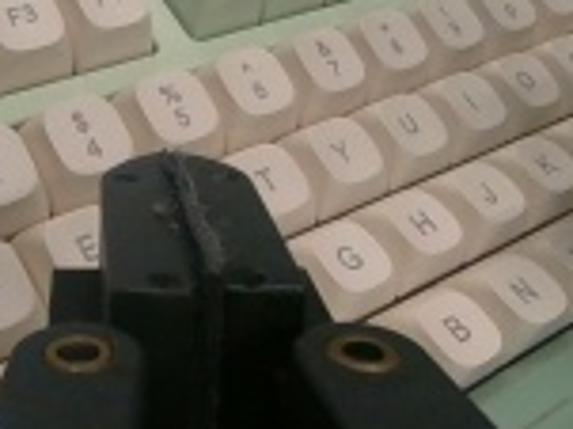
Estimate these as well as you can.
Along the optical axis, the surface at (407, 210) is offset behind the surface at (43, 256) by 3.8 centimeters.
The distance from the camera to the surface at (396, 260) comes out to 15.5 centimeters.
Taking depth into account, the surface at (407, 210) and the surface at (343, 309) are 2.7 centimeters apart.
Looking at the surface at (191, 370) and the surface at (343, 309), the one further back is the surface at (343, 309).
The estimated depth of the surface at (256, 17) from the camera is 17.8 centimeters.
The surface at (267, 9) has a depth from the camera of 18.2 centimeters.
